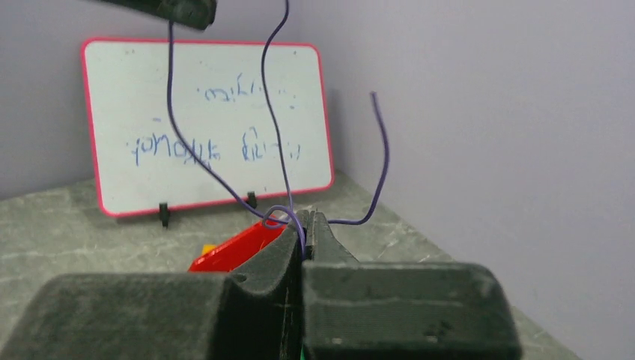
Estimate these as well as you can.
> Estimate depth: the point at (100,91).
534 mm
> How far apart, point to point, are the point at (392,128) and the point at (513,298)?
374 mm
> How far is the point at (529,129) from me, looking through this camera?
469 mm
> Which has more distance from the camera: the point at (369,55) or the point at (522,85)?
the point at (369,55)
> Next, the distance between the point at (369,55) and the point at (100,91).
491 mm
